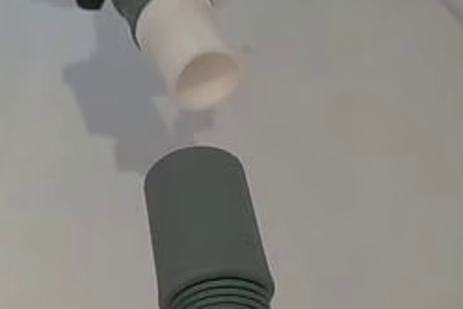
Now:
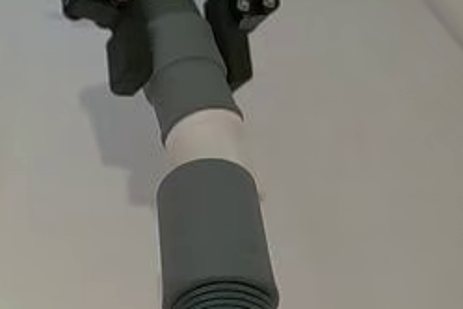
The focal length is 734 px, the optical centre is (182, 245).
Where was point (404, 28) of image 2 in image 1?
[398, 1]
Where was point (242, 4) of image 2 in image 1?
moved
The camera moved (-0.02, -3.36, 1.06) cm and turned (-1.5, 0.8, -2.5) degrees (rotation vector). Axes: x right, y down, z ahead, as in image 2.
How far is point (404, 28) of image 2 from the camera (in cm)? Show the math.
Same point in image 1: (398, 1)
Lens distortion: small
Without the rotation = (398, 1) rotated by (1.5, -0.8, 2.5) degrees = (400, -10)
Parallax in y = -10 - 28 = -38 px
Pixels from centre = -10 - 245 = -255 px
Depth = (focal length * move down - pixels from centre * move ahead) / parallax = (734 * (-3.36) - (-255) * 1.06) / (-38) = (-2466.24 - (-270.3)) / (-38) = -2195.94 / (-38) = 57.8 cm
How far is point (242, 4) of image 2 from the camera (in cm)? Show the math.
Same point in image 1: it moved, so can't triangulate
Estimated depth ~ 24.8 cm
